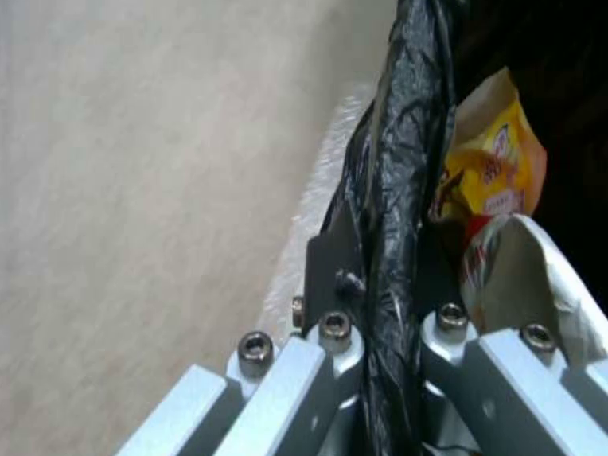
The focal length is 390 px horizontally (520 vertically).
camera distance: pixel (209, 128) less than the grip itself located at (386, 293)? Answer yes or no.
=> no
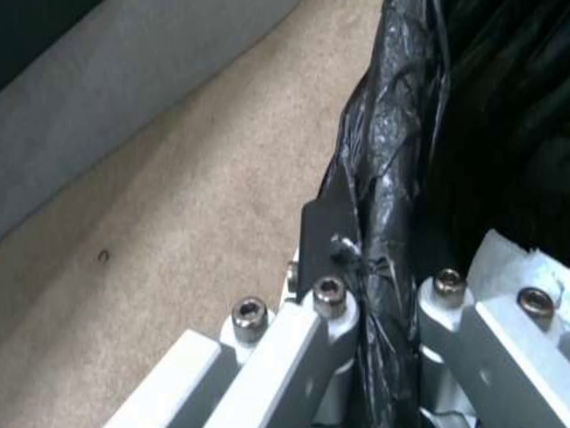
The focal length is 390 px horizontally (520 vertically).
camera distance: the black bag located at (424, 114) less than pixel (220, 15)? Answer yes or no.
=> yes
